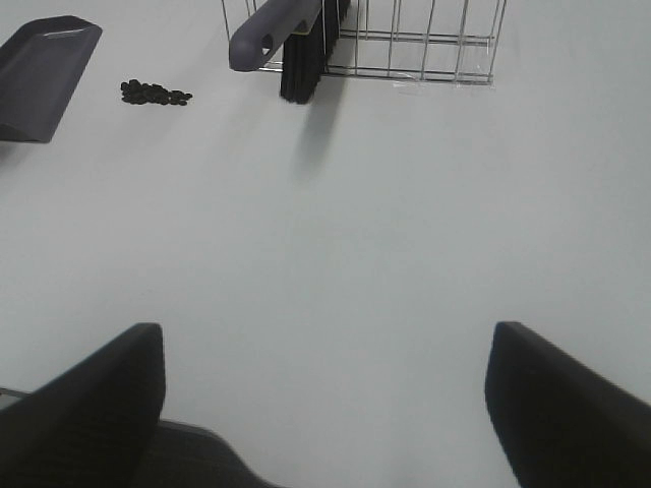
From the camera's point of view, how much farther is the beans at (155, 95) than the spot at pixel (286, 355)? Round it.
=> by 0.20 m
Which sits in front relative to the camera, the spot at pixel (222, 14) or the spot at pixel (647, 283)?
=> The spot at pixel (647, 283) is in front.
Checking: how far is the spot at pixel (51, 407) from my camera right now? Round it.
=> I'd estimate 0.08 m.
